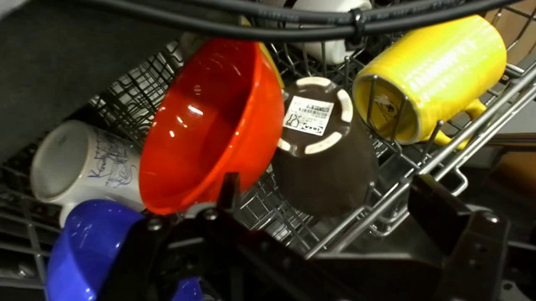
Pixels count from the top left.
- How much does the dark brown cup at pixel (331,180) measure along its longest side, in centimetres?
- 11.6 centimetres.
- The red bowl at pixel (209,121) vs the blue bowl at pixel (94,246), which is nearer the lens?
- The blue bowl.
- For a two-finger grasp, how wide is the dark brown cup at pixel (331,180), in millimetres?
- 73 millimetres.
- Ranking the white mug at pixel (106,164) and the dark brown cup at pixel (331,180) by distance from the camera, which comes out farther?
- The white mug.
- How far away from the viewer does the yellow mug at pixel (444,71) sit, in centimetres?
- 25.0 centimetres.
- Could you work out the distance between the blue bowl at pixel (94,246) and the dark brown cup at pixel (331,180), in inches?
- 6.7 inches.
